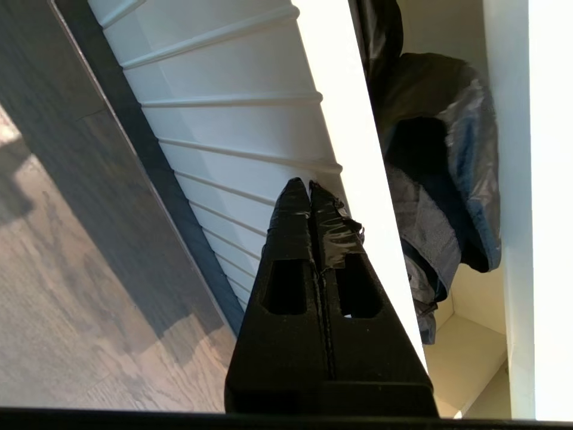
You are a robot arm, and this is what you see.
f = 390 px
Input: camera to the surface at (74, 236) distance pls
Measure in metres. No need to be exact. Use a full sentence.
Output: The distance from the camera to the surface at (74, 236) comes out to 0.45 meters.
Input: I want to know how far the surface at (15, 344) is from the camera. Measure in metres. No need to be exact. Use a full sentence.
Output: The picture puts the surface at (15, 344) at a depth of 0.44 meters.
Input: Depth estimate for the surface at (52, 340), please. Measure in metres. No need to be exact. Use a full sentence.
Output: In camera coordinates, the surface at (52, 340) has a depth of 0.46 meters.
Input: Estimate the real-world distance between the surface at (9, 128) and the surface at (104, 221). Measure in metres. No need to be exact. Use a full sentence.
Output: From the surface at (9, 128) to the surface at (104, 221) it is 0.14 meters.
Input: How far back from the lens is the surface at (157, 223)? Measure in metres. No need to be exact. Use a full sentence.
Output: In this image, the depth of the surface at (157, 223) is roughly 0.51 meters.
